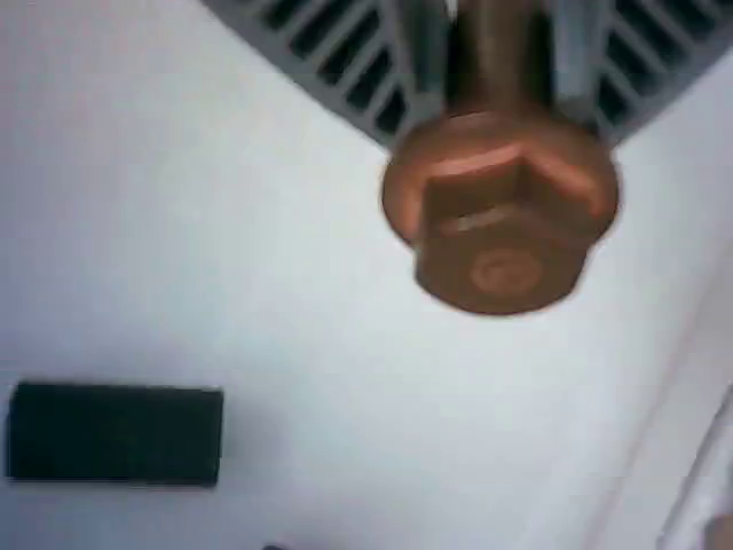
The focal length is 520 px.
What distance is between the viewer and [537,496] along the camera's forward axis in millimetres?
269

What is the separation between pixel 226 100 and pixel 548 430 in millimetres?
219

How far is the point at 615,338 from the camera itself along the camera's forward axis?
0.789 ft

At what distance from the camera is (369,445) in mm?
273

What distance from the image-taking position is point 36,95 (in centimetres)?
24.1

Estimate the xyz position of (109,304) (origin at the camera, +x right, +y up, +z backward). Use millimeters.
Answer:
(-131, -15, -266)

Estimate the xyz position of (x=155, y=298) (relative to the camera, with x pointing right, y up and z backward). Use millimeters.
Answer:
(-107, -12, -263)

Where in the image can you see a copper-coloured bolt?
(501, 212)

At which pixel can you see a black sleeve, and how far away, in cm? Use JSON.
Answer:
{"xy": [115, 434], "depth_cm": 26.2}

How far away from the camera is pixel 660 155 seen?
0.215 metres

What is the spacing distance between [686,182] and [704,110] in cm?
2.9

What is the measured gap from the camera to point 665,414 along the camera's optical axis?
0.248m

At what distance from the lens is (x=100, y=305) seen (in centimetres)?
26.6

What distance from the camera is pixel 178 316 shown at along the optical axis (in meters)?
0.264

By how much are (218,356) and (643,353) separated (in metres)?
0.207

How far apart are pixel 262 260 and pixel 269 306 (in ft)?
0.077
